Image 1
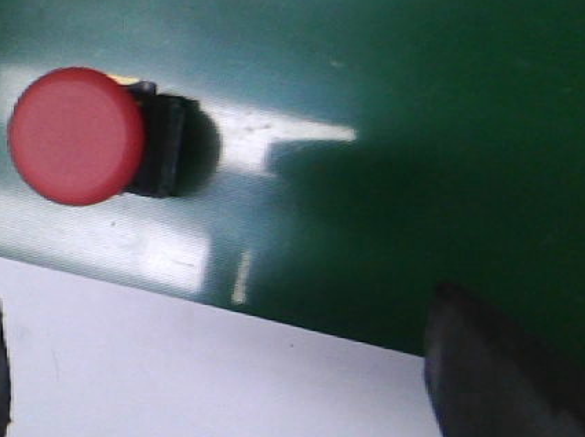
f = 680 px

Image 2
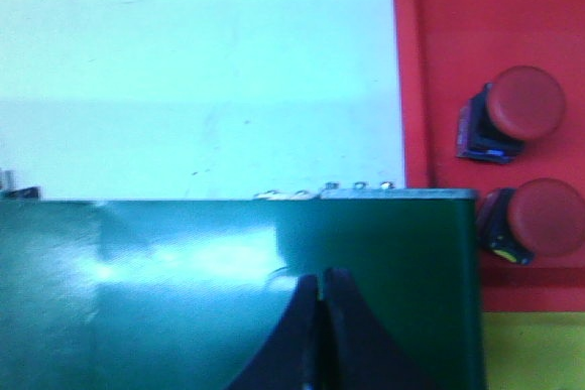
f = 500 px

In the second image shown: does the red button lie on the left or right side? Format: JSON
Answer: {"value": "right"}
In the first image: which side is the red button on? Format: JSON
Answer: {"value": "left"}
